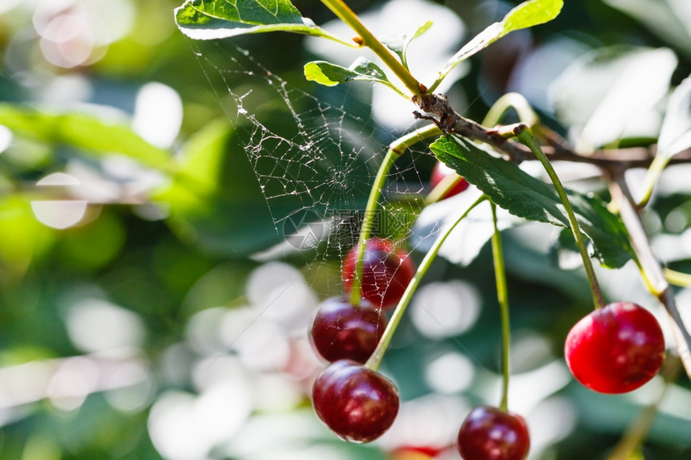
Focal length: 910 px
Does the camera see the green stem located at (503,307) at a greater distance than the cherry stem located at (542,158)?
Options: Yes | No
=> Yes
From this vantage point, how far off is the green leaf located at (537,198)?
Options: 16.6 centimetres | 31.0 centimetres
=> 16.6 centimetres
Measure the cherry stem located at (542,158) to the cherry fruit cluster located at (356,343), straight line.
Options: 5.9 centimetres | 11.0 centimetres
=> 5.9 centimetres
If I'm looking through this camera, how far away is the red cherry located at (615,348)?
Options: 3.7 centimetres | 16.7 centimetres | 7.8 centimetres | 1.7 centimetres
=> 16.7 centimetres
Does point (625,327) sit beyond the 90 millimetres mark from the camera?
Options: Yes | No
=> Yes
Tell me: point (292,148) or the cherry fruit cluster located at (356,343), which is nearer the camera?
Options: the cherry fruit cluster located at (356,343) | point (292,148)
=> the cherry fruit cluster located at (356,343)
